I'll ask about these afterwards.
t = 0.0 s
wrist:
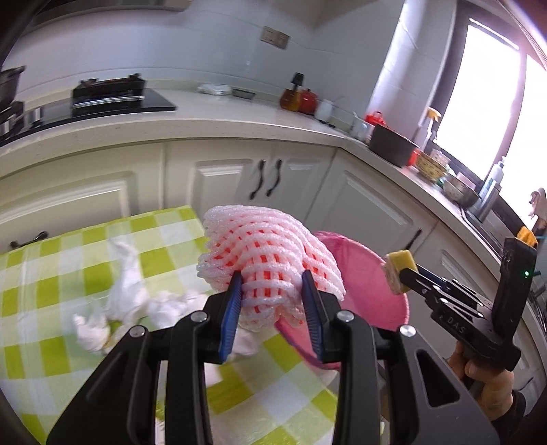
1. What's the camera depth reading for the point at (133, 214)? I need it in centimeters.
40.1
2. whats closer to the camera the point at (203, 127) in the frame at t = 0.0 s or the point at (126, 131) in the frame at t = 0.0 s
point at (126, 131) in the frame at t = 0.0 s
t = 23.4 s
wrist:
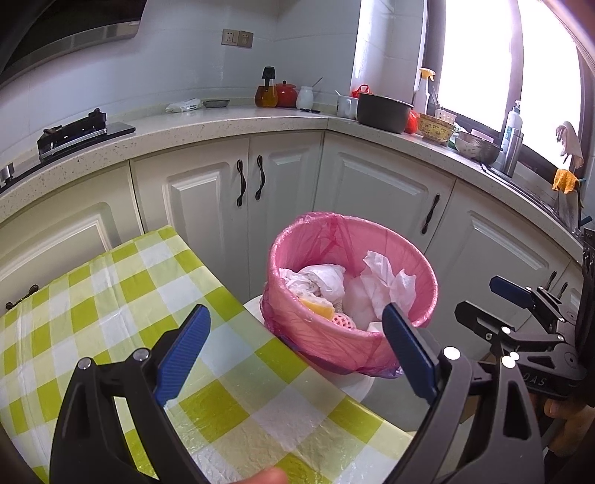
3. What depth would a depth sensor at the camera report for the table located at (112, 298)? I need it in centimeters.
26.8
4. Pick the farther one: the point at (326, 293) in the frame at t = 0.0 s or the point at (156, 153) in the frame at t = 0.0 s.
point at (156, 153) in the frame at t = 0.0 s
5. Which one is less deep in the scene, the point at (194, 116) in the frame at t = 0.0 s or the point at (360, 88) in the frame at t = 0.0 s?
point at (194, 116) in the frame at t = 0.0 s
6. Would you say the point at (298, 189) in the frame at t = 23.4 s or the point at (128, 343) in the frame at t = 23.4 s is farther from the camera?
point at (298, 189) in the frame at t = 23.4 s
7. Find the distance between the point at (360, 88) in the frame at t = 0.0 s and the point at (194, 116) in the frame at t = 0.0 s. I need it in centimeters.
81.7
